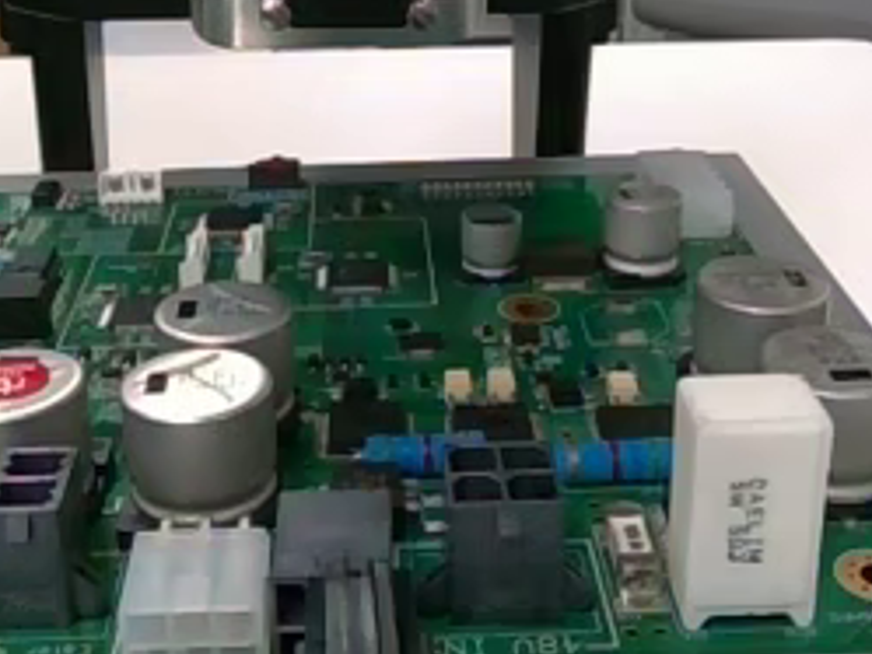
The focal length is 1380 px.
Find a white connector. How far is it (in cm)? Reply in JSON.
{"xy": [197, 610], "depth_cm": 13.8}
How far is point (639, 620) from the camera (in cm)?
14.4
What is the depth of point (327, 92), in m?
0.79
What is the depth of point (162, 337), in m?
0.18
